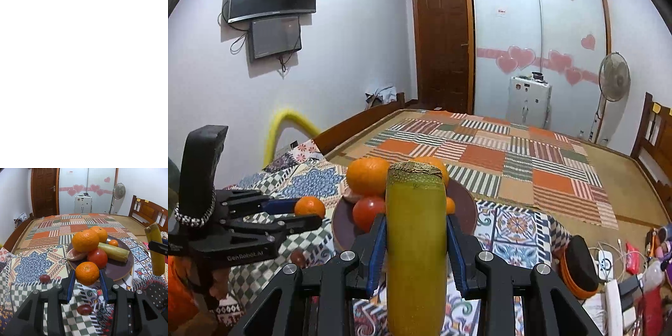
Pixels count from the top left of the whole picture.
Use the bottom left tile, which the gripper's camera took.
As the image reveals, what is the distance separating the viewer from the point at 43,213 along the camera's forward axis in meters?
2.138

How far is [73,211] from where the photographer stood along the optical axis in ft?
6.080

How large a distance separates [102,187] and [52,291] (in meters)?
2.288

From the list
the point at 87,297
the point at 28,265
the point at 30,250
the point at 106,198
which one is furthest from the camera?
the point at 106,198

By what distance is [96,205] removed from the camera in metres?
1.853

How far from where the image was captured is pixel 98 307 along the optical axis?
0.422 feet

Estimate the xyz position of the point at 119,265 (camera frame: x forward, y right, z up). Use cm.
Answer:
(19.8, 9.7, -3.6)

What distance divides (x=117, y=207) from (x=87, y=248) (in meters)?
2.149

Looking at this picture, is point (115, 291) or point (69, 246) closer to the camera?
point (115, 291)

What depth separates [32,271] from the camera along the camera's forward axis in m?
0.189

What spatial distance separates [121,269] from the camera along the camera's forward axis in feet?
0.598

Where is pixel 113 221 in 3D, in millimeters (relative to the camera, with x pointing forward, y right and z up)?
(1004, 405, 432)

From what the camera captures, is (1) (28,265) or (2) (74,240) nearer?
(2) (74,240)

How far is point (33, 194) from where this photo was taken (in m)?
1.596

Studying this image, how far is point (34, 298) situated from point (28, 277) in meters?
0.159

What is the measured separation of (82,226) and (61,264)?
25.87 inches

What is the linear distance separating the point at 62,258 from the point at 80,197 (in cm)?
160.5

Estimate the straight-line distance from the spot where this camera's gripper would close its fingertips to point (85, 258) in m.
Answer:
0.084

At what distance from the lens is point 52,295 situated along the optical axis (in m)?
0.063

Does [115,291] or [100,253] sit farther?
[100,253]

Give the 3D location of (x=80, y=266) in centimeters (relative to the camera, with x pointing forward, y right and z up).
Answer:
(11.3, -0.5, -2.1)

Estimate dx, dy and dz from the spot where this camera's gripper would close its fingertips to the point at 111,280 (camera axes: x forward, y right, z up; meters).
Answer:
(-0.044, 0.026, -0.001)

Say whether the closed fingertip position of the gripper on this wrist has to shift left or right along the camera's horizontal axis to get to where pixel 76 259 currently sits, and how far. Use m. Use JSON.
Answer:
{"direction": "left", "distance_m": 0.024}

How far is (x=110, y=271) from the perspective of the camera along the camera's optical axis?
0.612 ft

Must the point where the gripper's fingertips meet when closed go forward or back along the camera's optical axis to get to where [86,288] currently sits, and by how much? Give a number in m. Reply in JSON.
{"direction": "forward", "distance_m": 0.032}

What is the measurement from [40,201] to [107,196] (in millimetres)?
2010

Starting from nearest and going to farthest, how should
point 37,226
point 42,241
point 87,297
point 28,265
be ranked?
point 87,297, point 28,265, point 42,241, point 37,226
